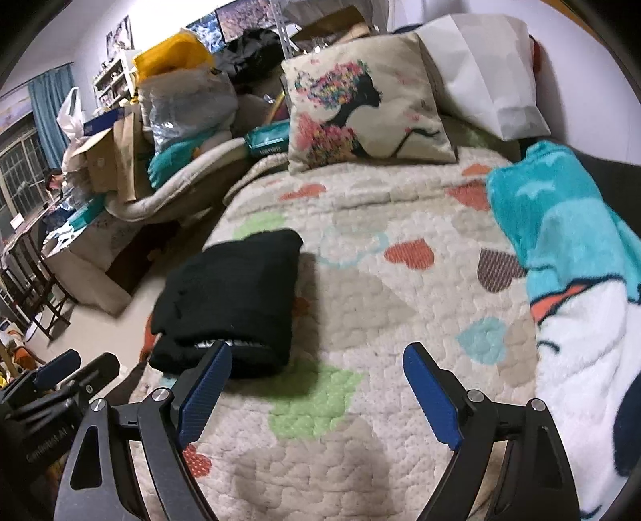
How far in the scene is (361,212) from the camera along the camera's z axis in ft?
1.23

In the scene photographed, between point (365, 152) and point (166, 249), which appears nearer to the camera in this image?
point (365, 152)

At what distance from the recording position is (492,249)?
25.7 centimetres

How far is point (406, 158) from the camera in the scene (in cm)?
44.6

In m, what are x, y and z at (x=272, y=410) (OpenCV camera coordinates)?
(-0.039, 0.117, 0.189)

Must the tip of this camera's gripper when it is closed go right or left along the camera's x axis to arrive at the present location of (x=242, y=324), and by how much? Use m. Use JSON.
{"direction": "left", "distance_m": 0.060}

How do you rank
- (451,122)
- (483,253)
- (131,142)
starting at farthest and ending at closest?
(131,142) → (451,122) → (483,253)

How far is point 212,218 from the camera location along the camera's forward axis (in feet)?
4.35

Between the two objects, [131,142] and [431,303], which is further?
[131,142]

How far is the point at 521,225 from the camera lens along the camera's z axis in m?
0.22

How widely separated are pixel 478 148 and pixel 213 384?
25.93 inches

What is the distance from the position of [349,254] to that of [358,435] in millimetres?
218

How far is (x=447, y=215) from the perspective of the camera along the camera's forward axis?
0.32 m

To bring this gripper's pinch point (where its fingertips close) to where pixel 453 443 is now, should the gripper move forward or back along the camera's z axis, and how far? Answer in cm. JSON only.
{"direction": "back", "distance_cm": 7.4}

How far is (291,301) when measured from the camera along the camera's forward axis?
0.23m

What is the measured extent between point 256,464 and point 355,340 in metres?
0.15

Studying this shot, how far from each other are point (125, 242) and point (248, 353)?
1.24 meters

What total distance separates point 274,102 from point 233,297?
895 mm

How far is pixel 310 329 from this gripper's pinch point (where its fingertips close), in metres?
0.12

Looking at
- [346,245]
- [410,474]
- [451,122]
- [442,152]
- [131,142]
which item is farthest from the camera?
[131,142]

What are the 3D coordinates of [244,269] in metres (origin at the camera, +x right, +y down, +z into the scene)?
(-0.073, -0.006, 0.241)

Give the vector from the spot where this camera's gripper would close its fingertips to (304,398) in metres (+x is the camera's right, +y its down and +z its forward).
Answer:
(-0.012, 0.069, 0.064)

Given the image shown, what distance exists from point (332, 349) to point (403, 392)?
79 mm

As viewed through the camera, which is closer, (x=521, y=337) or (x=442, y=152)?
(x=521, y=337)

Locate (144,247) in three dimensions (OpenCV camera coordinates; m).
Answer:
(-0.922, -0.154, 1.072)

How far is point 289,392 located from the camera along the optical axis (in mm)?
200

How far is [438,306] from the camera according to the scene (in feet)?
0.76
